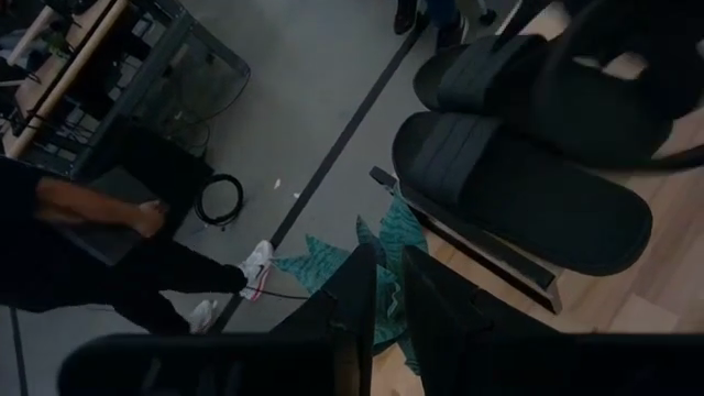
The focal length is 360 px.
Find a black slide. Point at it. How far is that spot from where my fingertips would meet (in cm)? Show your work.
Where the fingertips would meet: at (387, 263), depth ≈ 11.0 cm
Black slide: at (575, 219), depth ≈ 27.6 cm
Ahead = object depth − fingertip depth = 27.6 − 11.0 = 16.6 cm
Right of the fingertips ≈ 16.3 cm
Down from the fingertips ≈ -0.5 cm
Distance = √(ahead² + right² + down²) = √(16.6² + 16.3² + (-0.5)²) = 23.3 cm
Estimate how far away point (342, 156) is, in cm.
183.7
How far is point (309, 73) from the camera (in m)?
2.227
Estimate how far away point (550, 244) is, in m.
0.279
